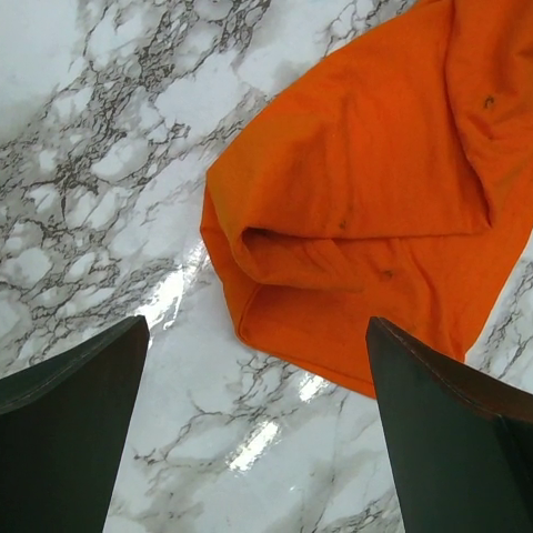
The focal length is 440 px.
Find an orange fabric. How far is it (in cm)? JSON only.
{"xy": [381, 191], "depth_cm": 28.6}
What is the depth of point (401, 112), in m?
0.28
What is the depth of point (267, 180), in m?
0.24
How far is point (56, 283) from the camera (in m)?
0.28
